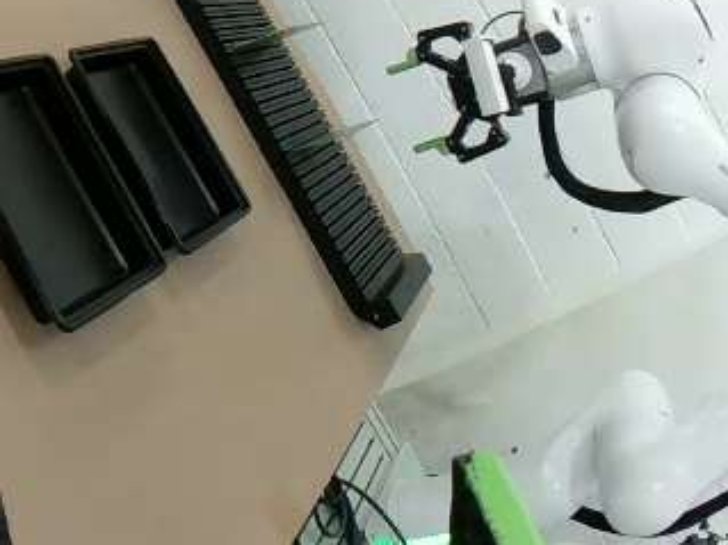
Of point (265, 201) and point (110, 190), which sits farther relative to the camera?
point (265, 201)

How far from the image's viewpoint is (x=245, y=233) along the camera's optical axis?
0.788 m

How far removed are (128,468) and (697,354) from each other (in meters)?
1.786

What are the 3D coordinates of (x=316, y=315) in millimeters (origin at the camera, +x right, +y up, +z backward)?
(-49, -45, -848)

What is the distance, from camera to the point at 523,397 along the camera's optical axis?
7.126 feet

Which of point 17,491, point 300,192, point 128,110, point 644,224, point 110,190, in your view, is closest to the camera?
point 17,491

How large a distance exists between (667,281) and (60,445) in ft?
5.814

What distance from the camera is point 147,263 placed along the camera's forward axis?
0.598 m

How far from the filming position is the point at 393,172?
215.0cm

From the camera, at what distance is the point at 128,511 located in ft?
1.671

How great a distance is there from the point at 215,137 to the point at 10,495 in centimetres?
47.1

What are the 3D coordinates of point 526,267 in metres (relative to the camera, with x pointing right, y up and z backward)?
(0.424, 0.010, -2.128)

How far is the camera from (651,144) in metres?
0.766

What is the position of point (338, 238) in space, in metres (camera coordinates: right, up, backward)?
(-0.028, 0.038, -0.923)

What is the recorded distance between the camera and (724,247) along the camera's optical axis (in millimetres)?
1907

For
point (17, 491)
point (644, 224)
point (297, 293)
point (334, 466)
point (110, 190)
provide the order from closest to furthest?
point (17, 491), point (110, 190), point (334, 466), point (297, 293), point (644, 224)

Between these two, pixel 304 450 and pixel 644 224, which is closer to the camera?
pixel 304 450

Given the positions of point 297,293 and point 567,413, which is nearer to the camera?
point 297,293

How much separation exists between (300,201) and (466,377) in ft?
4.614

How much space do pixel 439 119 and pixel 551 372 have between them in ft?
2.361

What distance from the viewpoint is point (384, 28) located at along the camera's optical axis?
205.5cm

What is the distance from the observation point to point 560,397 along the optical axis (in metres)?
2.139

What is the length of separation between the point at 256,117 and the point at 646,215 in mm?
1375
